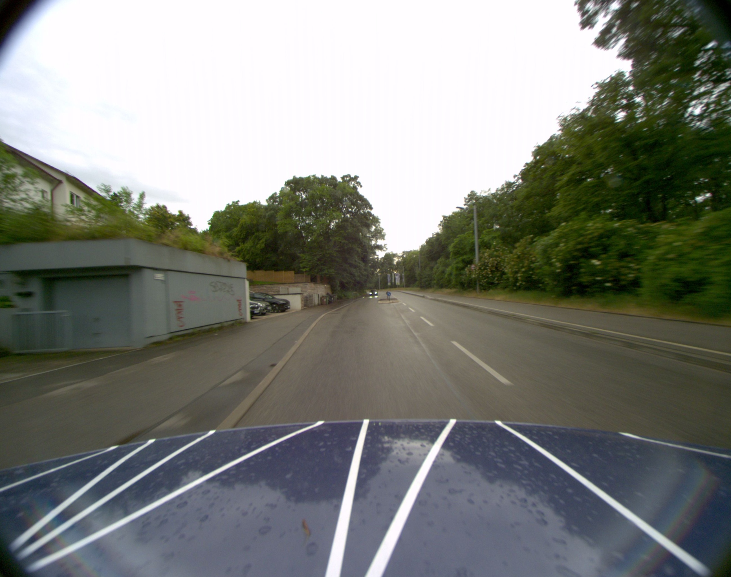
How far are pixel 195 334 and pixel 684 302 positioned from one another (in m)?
15.5

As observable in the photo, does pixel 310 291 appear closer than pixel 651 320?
No

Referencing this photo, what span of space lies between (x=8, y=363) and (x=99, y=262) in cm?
332

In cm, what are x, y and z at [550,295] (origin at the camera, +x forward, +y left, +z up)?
(1382, -986, -24)

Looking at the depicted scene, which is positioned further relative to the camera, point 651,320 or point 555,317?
point 555,317

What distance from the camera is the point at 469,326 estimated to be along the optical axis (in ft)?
28.6

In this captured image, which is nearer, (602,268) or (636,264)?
(636,264)

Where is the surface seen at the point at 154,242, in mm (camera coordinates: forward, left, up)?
(8013, 6625, 1532)

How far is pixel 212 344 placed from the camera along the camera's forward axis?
825cm

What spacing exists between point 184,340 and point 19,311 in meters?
4.08

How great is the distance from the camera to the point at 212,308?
1017cm

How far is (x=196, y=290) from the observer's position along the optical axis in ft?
30.8

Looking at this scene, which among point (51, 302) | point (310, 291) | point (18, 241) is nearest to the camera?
point (18, 241)

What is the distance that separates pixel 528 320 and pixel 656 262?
4027 mm

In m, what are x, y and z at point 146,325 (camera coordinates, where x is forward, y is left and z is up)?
(7.36, 6.31, -0.99)

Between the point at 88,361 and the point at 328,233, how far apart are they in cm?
2597

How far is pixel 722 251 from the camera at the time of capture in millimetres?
6706

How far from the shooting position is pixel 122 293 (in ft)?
24.7

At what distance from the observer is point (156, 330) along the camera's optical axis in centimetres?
769

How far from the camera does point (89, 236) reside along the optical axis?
7.00 metres

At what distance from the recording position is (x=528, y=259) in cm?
1729

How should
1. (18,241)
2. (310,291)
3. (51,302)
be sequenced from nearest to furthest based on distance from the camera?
1. (18,241)
2. (51,302)
3. (310,291)

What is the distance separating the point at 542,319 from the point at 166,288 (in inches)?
482
